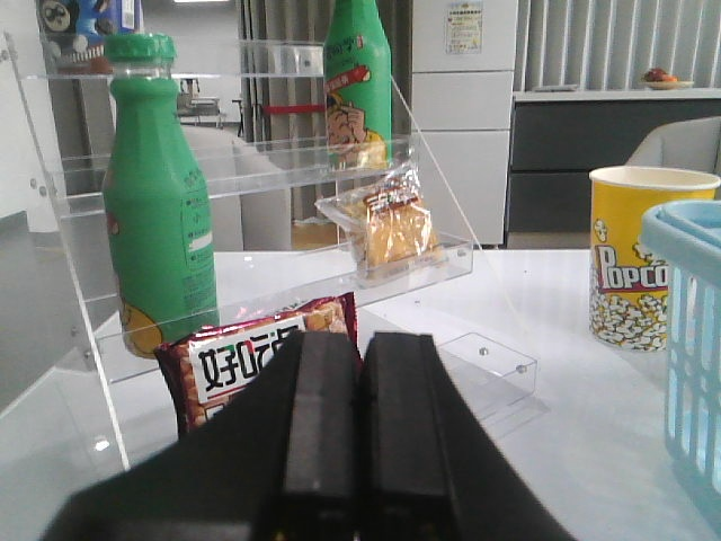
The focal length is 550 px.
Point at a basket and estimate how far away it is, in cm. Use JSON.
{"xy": [679, 230], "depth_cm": 33.4}
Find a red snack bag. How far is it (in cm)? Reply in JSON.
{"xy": [206, 366], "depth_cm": 33.9}
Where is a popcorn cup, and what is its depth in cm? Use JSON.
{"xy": [629, 278], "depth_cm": 55.7}
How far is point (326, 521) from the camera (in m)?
0.071
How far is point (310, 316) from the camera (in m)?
0.382
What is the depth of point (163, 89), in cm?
34.2
